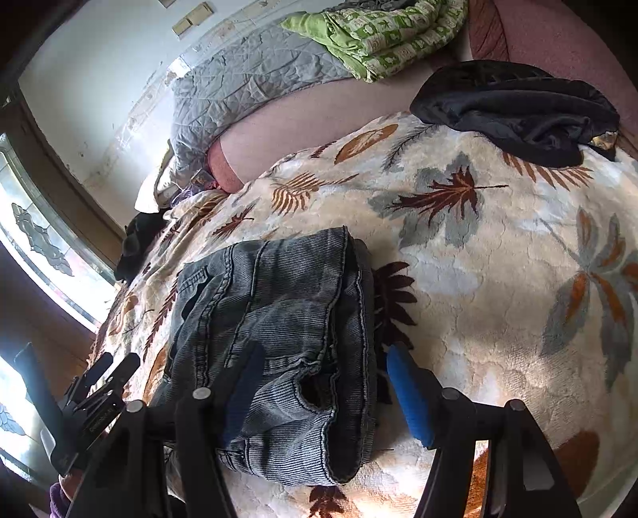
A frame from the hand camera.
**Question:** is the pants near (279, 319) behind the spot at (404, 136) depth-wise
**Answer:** No.

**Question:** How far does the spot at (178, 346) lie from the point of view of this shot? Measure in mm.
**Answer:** 170 mm, roughly.

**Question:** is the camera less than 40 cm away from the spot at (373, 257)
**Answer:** Yes.

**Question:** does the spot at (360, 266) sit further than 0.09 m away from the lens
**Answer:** Yes.

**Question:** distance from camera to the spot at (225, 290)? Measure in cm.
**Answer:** 19 cm or so.

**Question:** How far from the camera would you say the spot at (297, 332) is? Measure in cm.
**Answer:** Around 16 cm.

